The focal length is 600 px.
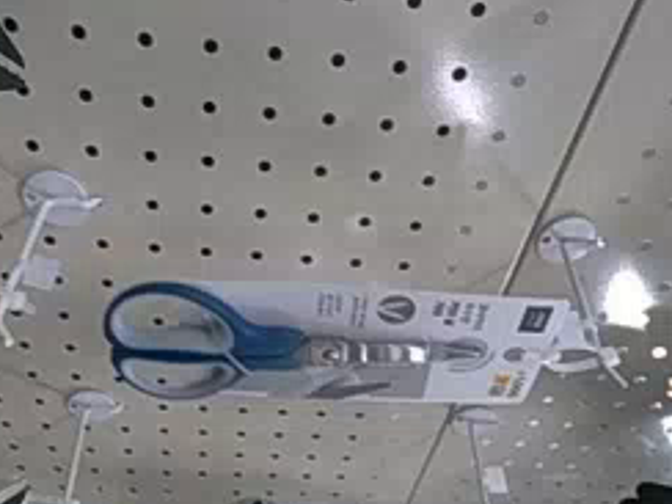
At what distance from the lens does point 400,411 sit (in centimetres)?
44.4

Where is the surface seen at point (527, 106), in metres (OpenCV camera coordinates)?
(0.092, -0.071, 0.300)

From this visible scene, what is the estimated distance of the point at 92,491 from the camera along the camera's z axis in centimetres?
48.3

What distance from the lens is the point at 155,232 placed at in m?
0.329

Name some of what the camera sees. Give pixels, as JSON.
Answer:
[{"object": "scissors", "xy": [185, 340]}]

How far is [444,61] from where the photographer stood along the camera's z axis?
28.3 centimetres

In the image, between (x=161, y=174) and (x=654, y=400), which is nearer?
(x=161, y=174)

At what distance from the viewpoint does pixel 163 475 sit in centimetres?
47.6

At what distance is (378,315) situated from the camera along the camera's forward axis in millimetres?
266

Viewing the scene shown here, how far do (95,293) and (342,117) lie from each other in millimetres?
182

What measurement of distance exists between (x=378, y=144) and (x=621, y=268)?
17.6 cm

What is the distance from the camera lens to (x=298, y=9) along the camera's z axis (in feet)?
0.866

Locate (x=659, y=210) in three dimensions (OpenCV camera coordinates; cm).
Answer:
(18.0, -2.3, 34.5)

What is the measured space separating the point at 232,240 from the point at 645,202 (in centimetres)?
23.0

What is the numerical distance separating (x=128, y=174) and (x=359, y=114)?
0.122 m

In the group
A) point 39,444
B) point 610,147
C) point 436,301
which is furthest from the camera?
point 39,444

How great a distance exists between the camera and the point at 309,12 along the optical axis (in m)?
0.265

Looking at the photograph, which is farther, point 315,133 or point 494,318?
point 315,133
